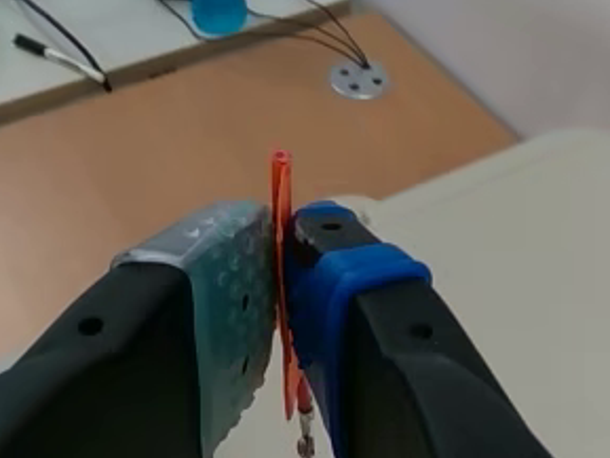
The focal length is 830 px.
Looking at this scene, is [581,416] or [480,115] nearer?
[581,416]

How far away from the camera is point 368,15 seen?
108.1 cm

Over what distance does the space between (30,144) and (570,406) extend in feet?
2.19

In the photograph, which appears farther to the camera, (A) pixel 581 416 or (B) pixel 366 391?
(A) pixel 581 416

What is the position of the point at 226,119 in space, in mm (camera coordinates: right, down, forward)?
(-87, -125, 944)

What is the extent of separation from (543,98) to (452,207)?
37.6 cm

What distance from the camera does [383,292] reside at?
0.327 ft

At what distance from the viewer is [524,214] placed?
0.55 meters

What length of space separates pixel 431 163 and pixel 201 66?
0.31m

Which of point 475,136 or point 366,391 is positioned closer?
point 366,391

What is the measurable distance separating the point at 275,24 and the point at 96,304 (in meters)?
1.00

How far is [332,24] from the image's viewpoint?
42.09 inches

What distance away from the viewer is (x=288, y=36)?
3.443 ft

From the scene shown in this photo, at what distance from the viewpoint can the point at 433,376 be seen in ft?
0.26

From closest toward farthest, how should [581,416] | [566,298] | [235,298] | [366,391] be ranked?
[366,391] < [235,298] < [581,416] < [566,298]

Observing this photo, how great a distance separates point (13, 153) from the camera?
906 millimetres

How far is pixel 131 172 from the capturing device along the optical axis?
2.912 ft

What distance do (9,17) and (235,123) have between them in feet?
1.12

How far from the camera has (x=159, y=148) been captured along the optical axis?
911 millimetres

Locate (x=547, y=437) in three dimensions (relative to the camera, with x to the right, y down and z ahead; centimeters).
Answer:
(13.2, 11.3, 44.2)

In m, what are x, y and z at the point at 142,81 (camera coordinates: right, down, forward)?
(-0.191, -0.176, 0.992)

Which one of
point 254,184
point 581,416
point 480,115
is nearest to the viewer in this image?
point 581,416

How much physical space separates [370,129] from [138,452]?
85.9cm
